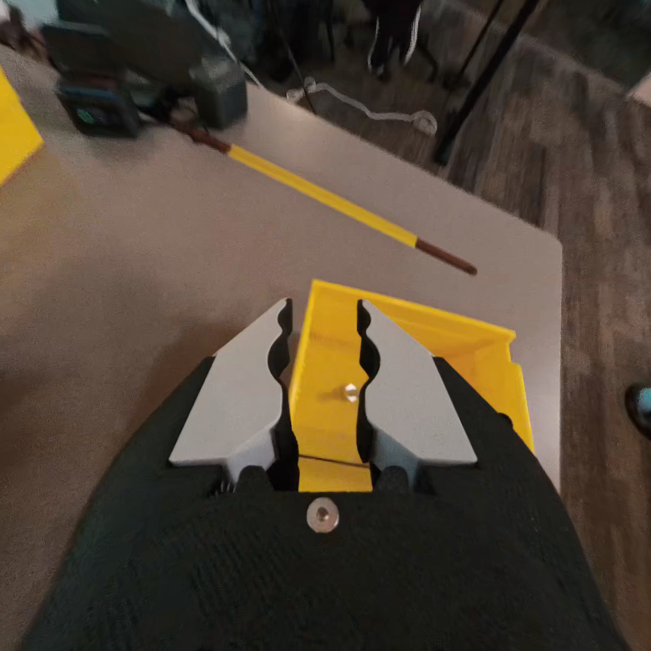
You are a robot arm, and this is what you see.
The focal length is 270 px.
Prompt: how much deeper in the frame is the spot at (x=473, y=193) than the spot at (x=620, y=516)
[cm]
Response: 52.6 cm

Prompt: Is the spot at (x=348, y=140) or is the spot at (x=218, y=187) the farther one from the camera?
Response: The spot at (x=348, y=140)

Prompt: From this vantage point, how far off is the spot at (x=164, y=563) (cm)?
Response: 4.4 cm

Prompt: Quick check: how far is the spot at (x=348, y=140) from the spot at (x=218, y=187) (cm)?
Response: 25.6 cm

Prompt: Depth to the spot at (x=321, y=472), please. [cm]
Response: 28.6 cm

